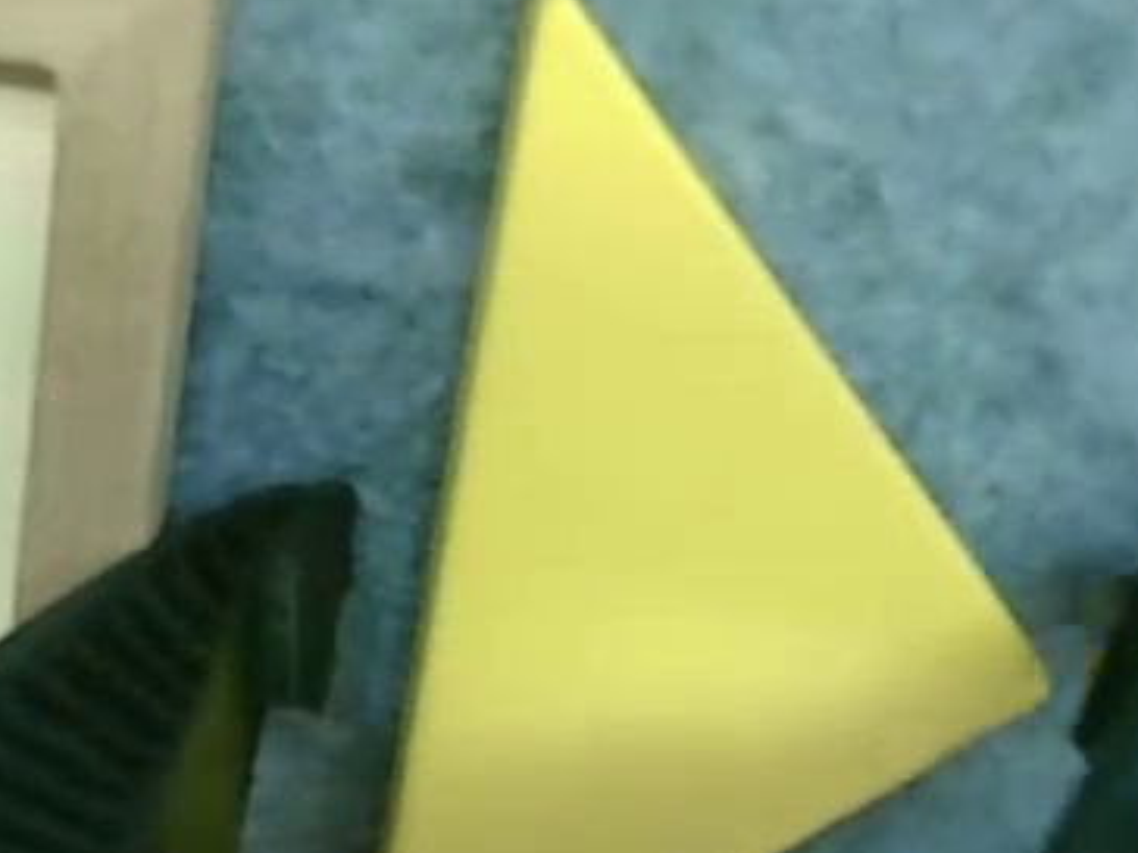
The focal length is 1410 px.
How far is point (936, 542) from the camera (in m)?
0.105
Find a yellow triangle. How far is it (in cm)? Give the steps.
Position in the image: (714, 623)
Opposite edges: (453, 474), (974, 563)
Apparent size = sqrt((974 - 453)^2 + (563 - 474)^2) = 529 px
Actual size: about 4.0 cm
Distance from the camera = focal length * actual size / apparent size = 1410 * 4.0 / 529 = 10.7 cm
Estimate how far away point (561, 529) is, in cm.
10.5
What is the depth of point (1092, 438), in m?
0.111
